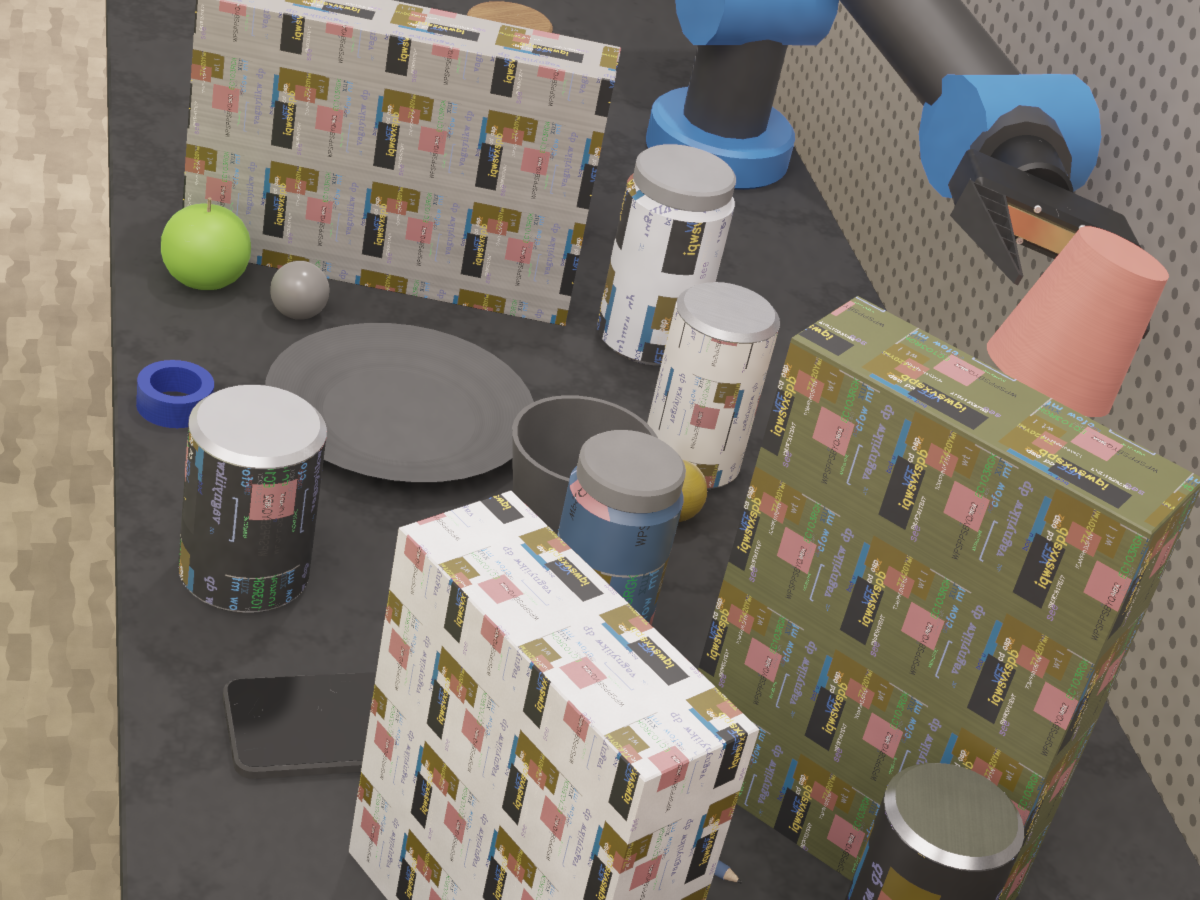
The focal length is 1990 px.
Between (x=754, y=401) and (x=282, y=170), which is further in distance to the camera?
(x=282, y=170)

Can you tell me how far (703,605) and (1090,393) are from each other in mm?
267

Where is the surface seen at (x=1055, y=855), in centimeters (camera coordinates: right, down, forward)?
(24.6, 21.9, 107.5)

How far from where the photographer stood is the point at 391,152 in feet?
4.417

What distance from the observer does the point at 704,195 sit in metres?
1.314

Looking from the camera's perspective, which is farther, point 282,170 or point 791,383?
point 282,170

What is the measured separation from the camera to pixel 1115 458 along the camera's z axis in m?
0.885

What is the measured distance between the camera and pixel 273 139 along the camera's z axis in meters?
1.348

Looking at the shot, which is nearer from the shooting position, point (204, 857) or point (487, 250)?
point (204, 857)

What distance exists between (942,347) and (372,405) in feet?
1.539

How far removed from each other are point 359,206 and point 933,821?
65.8 cm

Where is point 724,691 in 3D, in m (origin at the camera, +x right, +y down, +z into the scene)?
(0.065, 0.126, 1.035)

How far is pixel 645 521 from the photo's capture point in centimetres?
103.8

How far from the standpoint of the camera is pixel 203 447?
1.054 metres

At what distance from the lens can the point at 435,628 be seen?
0.864 metres

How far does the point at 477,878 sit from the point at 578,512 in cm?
22.6

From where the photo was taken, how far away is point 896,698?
96.5cm
